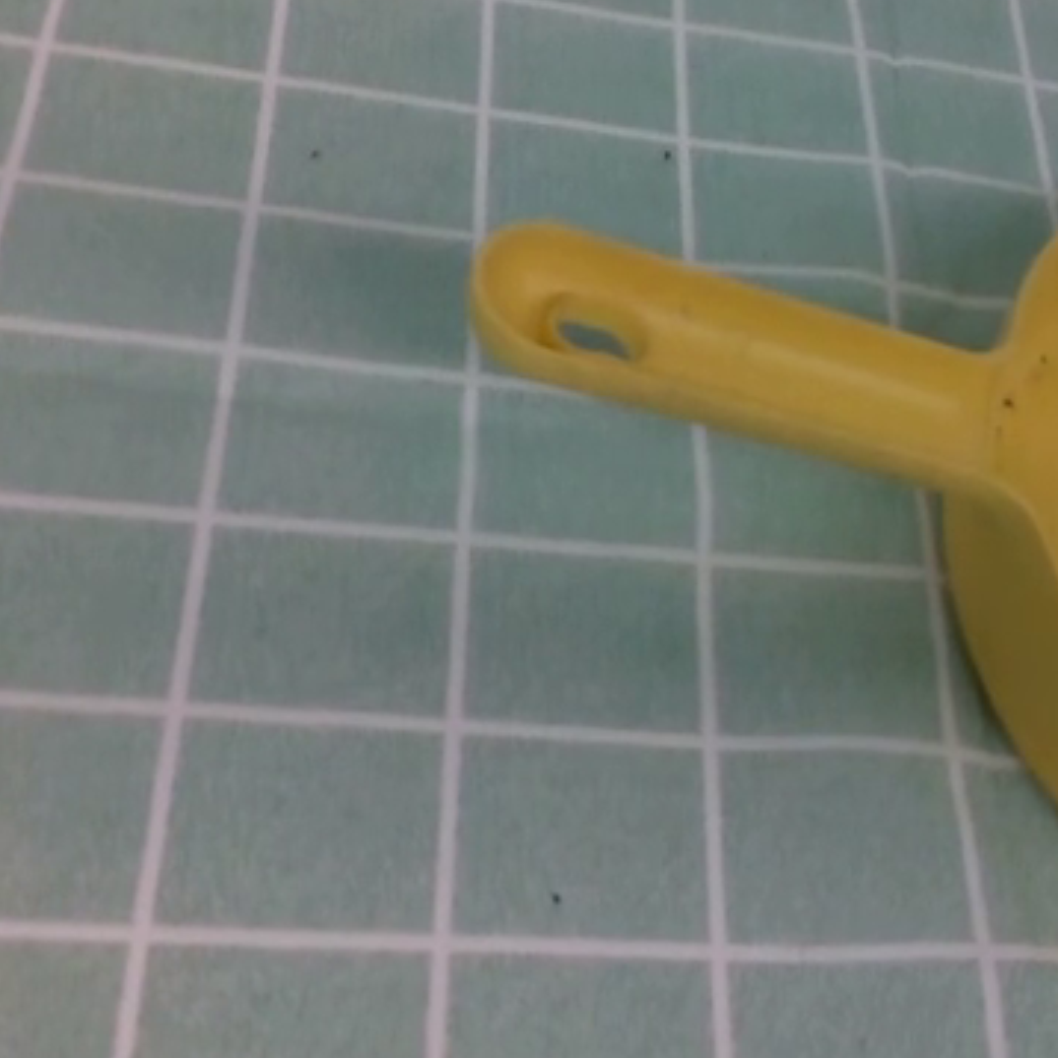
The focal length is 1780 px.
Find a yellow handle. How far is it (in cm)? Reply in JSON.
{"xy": [607, 320], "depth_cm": 32.8}
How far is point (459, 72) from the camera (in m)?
0.451
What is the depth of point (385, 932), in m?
0.317
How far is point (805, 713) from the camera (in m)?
0.363
